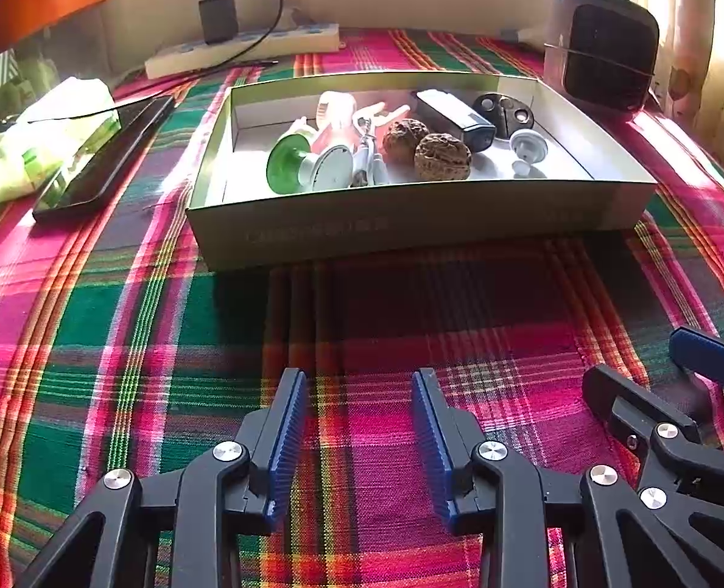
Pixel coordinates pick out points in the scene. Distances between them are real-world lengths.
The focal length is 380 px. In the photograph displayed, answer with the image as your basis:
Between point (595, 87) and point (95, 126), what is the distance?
47.0cm

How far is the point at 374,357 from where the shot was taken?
0.138 meters

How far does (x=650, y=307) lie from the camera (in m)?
0.150

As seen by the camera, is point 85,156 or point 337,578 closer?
point 337,578

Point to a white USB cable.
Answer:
(366,157)

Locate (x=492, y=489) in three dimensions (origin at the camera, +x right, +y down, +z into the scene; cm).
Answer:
(2.8, 4.2, 6.9)

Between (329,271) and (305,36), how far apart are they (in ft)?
1.186

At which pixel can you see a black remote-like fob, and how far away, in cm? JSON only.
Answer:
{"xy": [456, 118], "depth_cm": 21.3}

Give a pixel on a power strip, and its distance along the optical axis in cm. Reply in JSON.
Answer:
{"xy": [233, 46], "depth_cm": 36.5}

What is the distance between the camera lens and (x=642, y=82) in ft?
0.798

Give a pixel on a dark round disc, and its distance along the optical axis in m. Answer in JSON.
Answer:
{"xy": [508, 113], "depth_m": 0.231}

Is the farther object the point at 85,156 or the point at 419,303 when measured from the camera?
the point at 85,156

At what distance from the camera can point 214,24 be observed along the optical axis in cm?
35.4

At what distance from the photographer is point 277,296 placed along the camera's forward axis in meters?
0.155

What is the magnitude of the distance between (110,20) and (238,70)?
312mm

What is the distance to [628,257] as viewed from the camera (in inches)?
6.76

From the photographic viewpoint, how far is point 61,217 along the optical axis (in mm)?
195

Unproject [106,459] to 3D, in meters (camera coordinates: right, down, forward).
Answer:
(-0.096, 0.063, 0.107)

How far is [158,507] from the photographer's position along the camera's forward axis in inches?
2.43

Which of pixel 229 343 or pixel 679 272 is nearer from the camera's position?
pixel 229 343

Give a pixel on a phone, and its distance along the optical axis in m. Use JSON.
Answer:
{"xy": [106, 151], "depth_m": 0.240}

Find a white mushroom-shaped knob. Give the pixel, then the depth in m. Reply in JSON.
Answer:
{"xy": [528, 147], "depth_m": 0.204}

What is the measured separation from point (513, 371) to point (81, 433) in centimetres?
17.3
